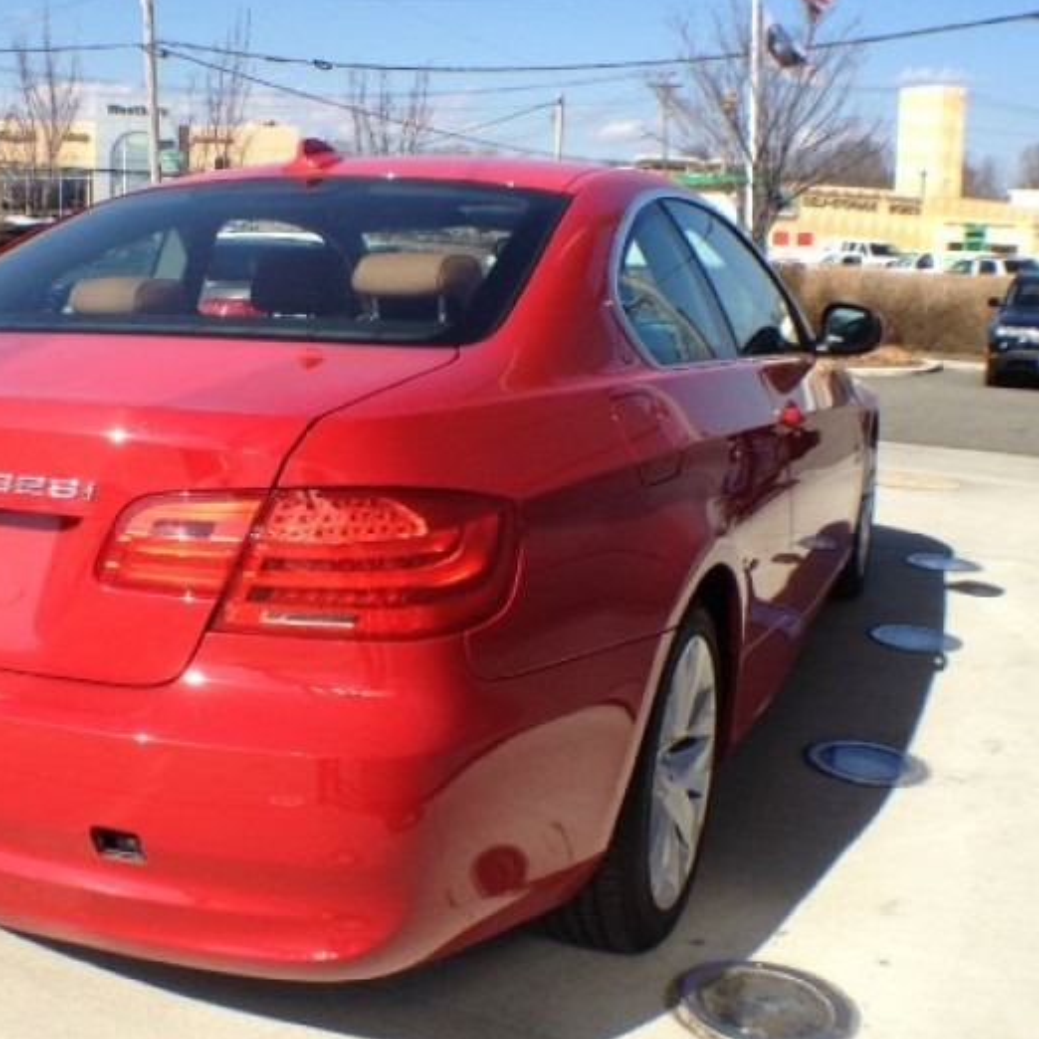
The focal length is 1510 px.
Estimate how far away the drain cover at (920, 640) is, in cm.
565.2
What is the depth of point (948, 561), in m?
7.102
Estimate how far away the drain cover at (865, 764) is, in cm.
427.3
